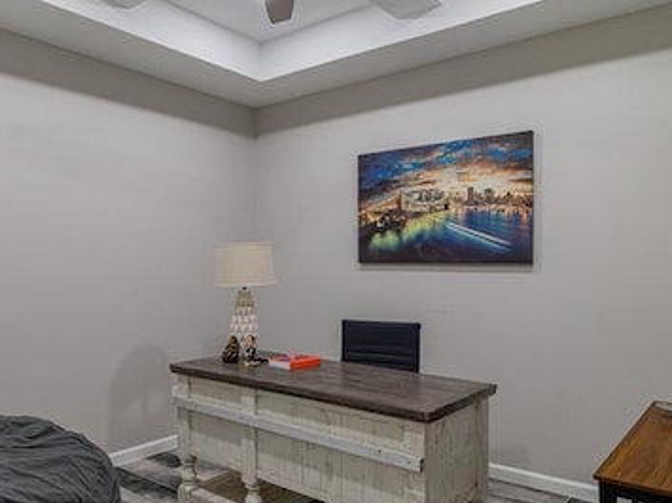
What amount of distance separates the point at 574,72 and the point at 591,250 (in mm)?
1028

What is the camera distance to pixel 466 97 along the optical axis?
12.7ft

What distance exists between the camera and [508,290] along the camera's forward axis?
3681 mm

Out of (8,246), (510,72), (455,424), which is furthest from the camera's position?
(510,72)

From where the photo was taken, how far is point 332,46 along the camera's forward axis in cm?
392

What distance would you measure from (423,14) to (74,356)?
300 cm

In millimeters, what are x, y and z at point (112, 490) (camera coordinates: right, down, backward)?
(-1003, 1072, -2409)

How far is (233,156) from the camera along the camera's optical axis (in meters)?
4.73

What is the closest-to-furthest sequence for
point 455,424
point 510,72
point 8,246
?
point 455,424, point 8,246, point 510,72

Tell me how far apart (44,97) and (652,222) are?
3554 millimetres

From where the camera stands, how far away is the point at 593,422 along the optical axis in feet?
11.2

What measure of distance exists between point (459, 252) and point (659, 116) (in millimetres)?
1273

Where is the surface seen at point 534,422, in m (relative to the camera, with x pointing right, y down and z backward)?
(1.16, 1.03, -3.58)

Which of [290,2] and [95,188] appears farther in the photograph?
[95,188]

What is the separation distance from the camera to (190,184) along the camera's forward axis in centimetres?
431

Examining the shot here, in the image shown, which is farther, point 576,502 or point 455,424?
point 576,502

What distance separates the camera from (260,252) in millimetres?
3021

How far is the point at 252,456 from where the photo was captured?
2756 millimetres

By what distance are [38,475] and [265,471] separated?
1.04 m

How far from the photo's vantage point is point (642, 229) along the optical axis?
331cm

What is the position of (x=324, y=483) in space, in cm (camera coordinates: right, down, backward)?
(-6, 103, -251)

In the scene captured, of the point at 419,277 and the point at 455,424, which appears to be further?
the point at 419,277

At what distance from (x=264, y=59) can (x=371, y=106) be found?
0.88m
